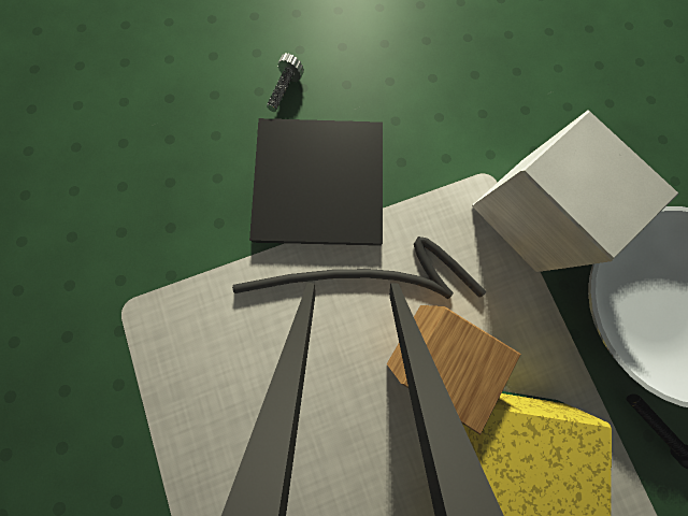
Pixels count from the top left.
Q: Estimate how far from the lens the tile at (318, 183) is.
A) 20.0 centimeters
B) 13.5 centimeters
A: A) 20.0 centimeters
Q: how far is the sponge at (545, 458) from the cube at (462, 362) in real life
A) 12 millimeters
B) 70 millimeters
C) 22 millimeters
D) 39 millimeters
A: B) 70 millimeters
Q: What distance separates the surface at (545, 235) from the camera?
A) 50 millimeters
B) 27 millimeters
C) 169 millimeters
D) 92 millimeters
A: C) 169 millimeters
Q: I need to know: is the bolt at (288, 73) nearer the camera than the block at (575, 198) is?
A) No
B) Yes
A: A) No
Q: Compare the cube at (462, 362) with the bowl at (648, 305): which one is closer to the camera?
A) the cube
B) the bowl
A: A) the cube
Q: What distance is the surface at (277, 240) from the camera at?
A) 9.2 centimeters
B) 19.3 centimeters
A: B) 19.3 centimeters
